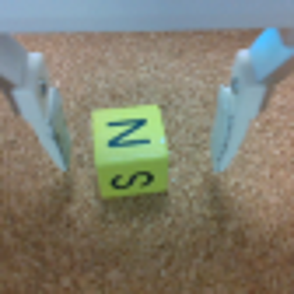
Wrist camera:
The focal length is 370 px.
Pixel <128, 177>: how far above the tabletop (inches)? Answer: about 0.8 inches
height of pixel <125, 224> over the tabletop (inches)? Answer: about 0.0 inches
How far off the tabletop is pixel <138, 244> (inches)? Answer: about 0.0 inches
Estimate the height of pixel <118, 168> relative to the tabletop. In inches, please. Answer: about 1.2 inches
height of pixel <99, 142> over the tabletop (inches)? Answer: about 1.4 inches
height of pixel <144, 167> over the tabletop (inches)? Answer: about 1.1 inches
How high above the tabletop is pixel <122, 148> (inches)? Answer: about 1.4 inches
